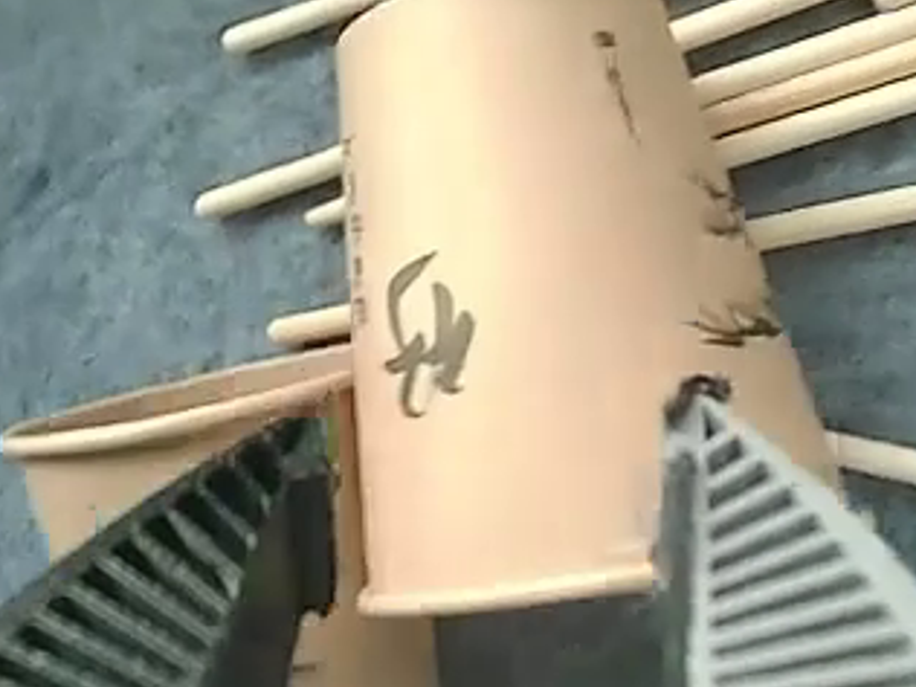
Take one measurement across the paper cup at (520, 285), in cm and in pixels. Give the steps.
Real size ~ 5.8 cm
Opposite edges: (352, 309), (756, 252)
Size in pixels = sqrt((756 - 352)**2 + (309 - 252)**2) = 408 px
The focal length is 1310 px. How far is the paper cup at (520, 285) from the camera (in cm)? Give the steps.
Depth = focal length * real size / size in pixels = 1310 * 5.8 / 408 = 18.6 cm
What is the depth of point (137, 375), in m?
0.289
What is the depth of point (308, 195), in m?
0.268
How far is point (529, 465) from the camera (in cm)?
16.5
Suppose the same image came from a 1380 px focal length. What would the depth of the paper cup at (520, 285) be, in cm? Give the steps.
Depth = focal length * real size / size in pixels = 1380 * 5.8 / 408 = 19.6 cm
